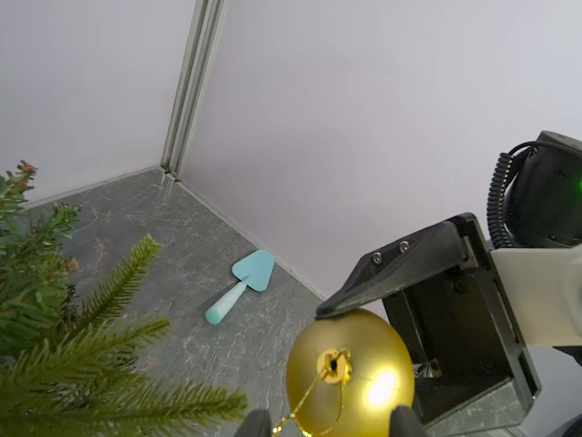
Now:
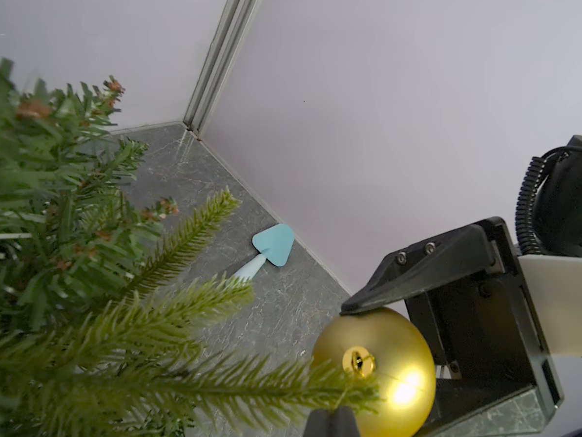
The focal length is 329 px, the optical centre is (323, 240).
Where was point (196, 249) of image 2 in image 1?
[130, 292]
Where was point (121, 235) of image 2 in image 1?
[28, 294]
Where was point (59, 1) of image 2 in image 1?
[23, 79]
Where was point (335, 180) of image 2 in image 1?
[306, 201]
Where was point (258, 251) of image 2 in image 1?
[238, 279]
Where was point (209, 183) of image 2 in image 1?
[187, 221]
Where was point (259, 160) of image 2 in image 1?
[235, 192]
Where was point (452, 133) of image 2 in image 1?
[407, 143]
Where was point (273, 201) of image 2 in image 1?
[256, 229]
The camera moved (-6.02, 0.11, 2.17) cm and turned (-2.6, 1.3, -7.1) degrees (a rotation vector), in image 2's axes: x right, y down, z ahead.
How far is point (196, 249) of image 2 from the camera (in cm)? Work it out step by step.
Same point in image 1: (130, 292)
Lens distortion: small
Corrected for the turn = (130, 292) rotated by (2.6, -1.3, 7.1) degrees = (117, 253)
Shift in x = 117 - 196 = -79 px
Pixels from centre = 117 - 323 = -206 px
Depth = (focal length · move right - pixels from centre · move ahead) / shift = (329 · (-6.02) - (-206) · 2.17) / (-79) = (-1980.58 - (-447.02)) / (-79) = -1533.56 / (-79) = 19.4 cm
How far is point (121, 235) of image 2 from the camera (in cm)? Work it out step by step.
Same point in image 1: (28, 294)
Lens distortion: small
Corrected for the turn = (28, 294) rotated by (2.6, -1.3, 7.1) degrees = (12, 242)
Shift in x = 12 - 121 = -109 px
Pixels from centre = 12 - 323 = -311 px
Depth = (focal length · move right - pixels from centre · move ahead) / shift = (329 · (-6.02) - (-311) · 2.17) / (-109) = (-1980.58 - (-674.87)) / (-109) = -1305.71 / (-109) = 12.0 cm
